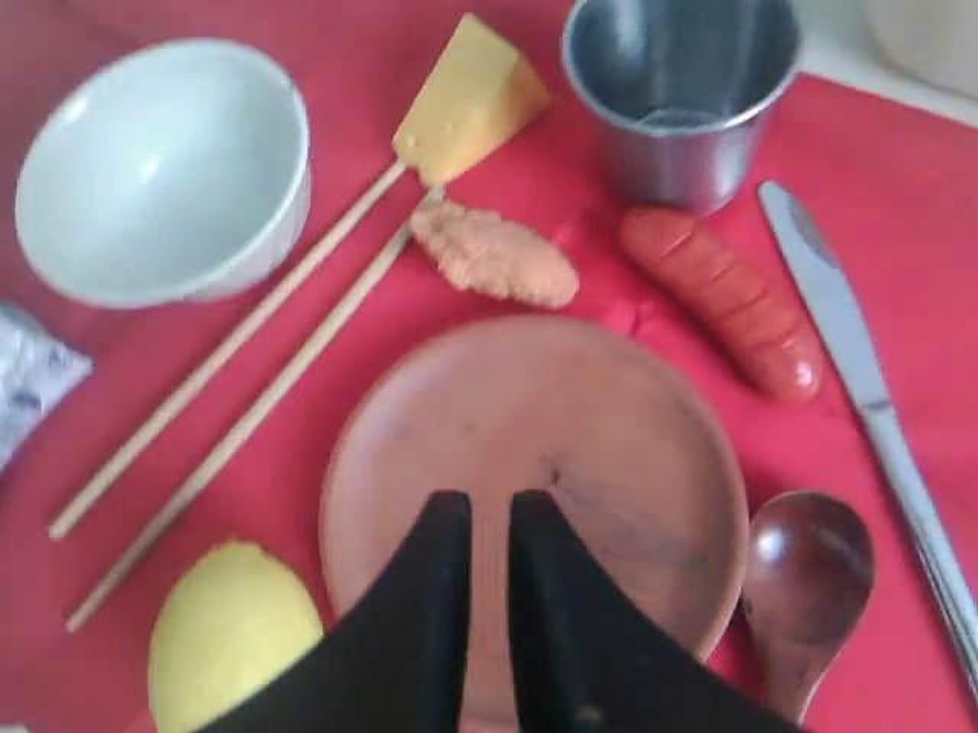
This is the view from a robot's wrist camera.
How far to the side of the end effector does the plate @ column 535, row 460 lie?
1.9cm to the right.
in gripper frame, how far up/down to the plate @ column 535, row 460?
6.8cm down.
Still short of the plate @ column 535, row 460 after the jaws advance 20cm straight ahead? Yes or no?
No.
